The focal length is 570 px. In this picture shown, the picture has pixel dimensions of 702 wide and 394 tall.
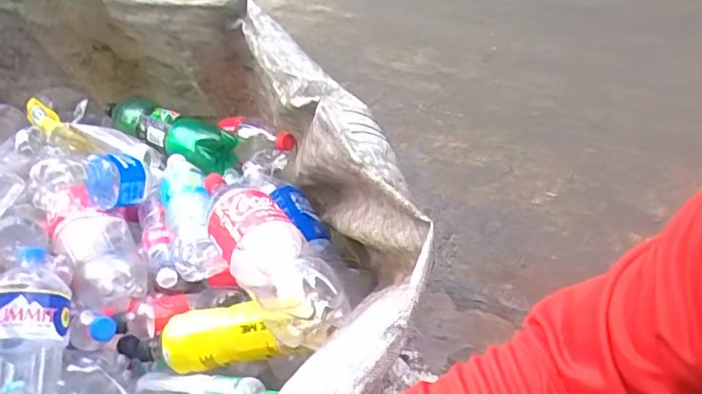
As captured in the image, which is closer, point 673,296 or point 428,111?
point 673,296

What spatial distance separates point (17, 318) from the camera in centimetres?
65.9

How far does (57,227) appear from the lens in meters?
0.835

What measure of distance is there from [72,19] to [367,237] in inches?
24.76

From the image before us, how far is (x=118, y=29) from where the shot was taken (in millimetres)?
972

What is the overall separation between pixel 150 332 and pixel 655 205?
4.549 ft

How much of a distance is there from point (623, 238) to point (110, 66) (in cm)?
132.1

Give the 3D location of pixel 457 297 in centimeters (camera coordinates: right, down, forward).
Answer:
(26.8, 25.3, 143.7)

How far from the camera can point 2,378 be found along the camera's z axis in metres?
0.656

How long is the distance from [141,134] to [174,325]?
391 millimetres

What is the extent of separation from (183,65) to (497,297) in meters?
0.925

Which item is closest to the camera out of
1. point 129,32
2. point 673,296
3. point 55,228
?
point 673,296

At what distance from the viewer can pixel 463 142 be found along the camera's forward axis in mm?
2012

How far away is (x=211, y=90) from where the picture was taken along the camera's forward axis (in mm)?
1047

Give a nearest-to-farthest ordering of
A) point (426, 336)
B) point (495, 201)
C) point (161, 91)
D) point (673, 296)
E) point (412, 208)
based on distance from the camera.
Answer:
1. point (673, 296)
2. point (412, 208)
3. point (161, 91)
4. point (426, 336)
5. point (495, 201)

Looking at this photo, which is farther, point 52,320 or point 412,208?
point 52,320

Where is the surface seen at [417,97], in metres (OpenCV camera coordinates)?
(0.260, -0.390, 2.236)

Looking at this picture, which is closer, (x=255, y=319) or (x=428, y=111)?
(x=255, y=319)

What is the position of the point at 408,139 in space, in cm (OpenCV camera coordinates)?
(20.5, -20.8, 204.9)

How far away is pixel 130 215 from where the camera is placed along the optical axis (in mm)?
975

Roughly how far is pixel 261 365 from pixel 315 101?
379 mm

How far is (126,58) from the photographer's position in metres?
1.042

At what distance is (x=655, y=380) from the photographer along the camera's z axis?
0.880 feet
